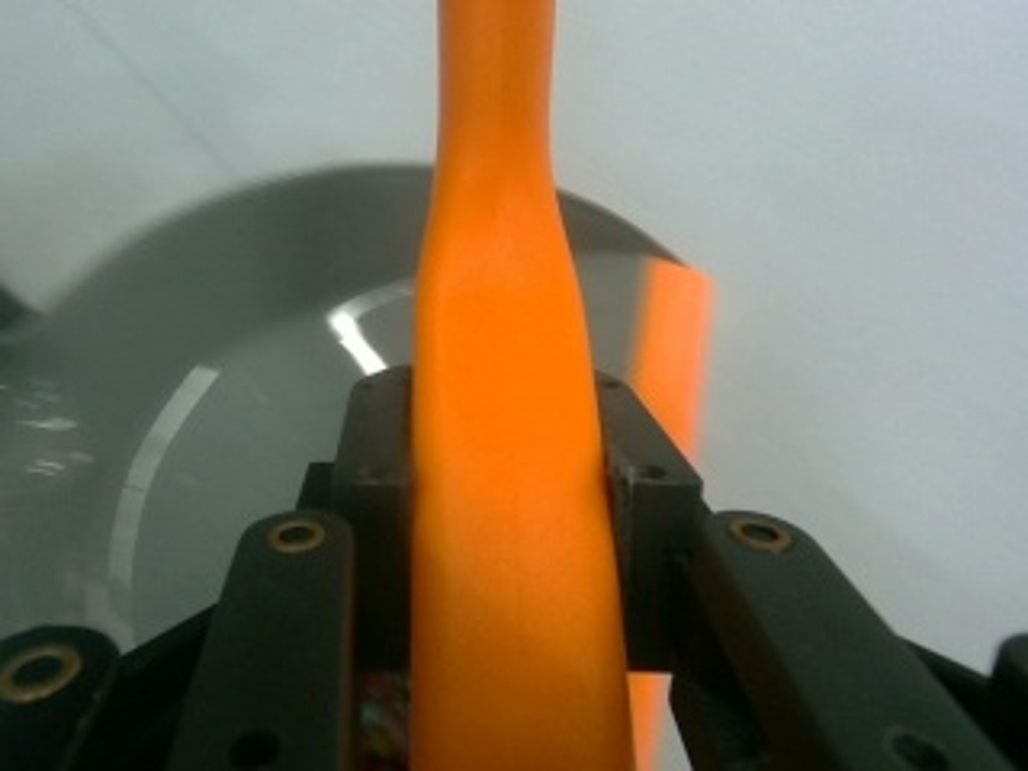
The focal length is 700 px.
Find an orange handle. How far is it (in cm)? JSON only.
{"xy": [522, 682], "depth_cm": 7.1}
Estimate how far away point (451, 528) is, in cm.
7.9
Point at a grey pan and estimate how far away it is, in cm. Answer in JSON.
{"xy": [126, 425], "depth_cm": 18.8}
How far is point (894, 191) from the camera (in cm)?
18.6
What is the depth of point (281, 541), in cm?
7.2
